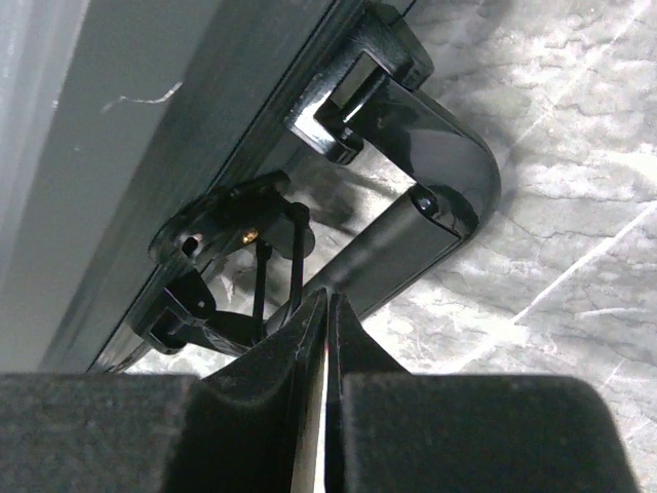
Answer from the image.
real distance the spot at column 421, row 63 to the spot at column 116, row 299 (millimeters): 112
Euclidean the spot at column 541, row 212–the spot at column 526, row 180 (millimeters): 11
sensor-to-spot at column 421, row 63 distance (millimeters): 100
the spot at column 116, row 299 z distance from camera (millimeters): 141
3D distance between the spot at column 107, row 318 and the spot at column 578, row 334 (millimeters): 157
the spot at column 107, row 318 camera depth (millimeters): 151
